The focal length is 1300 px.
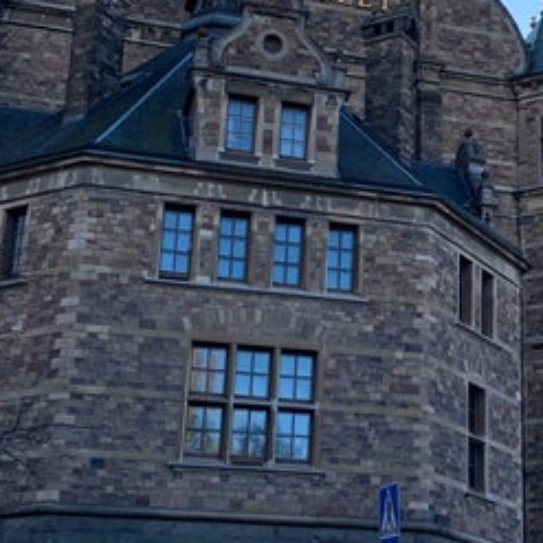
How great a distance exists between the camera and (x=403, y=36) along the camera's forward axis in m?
32.3

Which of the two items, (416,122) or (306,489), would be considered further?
(416,122)

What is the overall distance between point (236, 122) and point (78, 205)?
3.73 m

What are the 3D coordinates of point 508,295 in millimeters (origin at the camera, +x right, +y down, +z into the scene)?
(5687, 582, 30871)

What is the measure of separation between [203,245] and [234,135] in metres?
2.59

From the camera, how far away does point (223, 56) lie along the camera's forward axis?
88.1 feet

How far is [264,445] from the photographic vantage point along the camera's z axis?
81.5 ft

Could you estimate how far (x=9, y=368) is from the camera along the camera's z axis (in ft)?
82.5

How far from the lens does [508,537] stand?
93.3 feet

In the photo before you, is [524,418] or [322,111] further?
[524,418]

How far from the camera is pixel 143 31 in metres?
34.7

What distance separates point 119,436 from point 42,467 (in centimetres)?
143

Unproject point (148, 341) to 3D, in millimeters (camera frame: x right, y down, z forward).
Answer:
(-2270, 1310, 24726)

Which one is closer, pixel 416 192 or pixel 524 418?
pixel 416 192

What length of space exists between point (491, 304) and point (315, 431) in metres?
6.71

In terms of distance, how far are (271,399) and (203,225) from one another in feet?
12.0

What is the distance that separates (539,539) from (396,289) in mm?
11346

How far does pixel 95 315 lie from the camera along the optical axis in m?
24.6

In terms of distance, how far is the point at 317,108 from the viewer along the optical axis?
1068 inches

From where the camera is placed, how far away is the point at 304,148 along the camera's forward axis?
2698 centimetres

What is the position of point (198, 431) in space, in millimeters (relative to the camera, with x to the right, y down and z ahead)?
(-1338, 3005, 24742)
